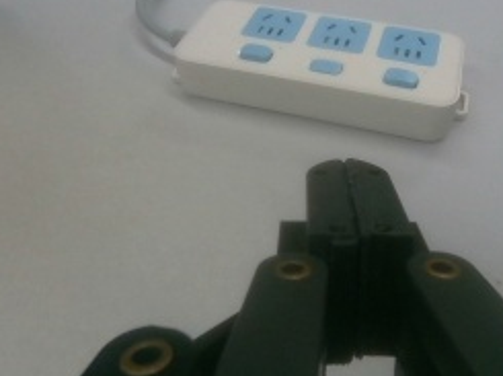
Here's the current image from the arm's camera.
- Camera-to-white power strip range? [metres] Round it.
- 0.25 metres
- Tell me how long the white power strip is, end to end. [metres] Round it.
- 0.17 metres
